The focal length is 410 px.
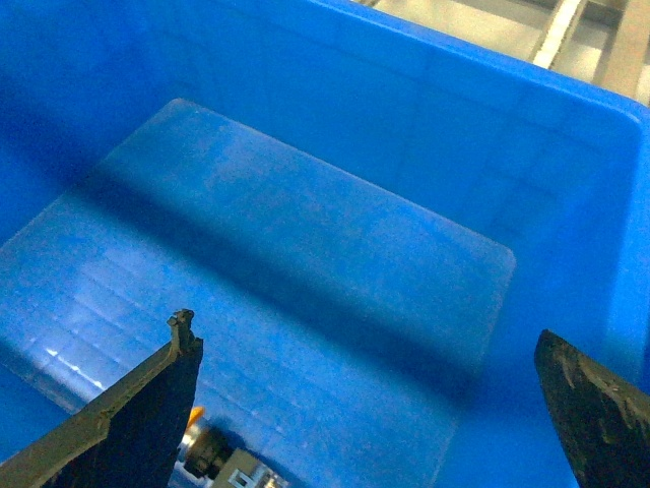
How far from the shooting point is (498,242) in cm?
36.3

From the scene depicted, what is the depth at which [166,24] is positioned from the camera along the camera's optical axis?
1.193ft

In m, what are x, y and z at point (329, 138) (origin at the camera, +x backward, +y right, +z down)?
(-0.373, -0.003, -0.106)

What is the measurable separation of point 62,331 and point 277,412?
0.592 ft

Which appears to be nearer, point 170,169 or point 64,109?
point 64,109

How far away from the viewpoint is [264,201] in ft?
1.258

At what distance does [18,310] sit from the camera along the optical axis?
325mm

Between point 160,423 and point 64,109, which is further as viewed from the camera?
point 64,109

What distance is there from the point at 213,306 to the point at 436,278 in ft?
0.614

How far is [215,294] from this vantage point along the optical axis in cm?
34.0

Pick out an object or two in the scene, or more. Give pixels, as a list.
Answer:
- yellow button (196,415)

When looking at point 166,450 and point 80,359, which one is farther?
point 80,359

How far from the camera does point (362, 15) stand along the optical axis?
265 millimetres

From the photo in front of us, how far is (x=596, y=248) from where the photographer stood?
211mm

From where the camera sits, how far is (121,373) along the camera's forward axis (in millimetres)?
304

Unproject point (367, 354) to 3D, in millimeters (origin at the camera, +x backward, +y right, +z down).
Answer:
(-318, 27, 78)

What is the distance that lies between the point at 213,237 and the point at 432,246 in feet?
0.638

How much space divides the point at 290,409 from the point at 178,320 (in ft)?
0.731
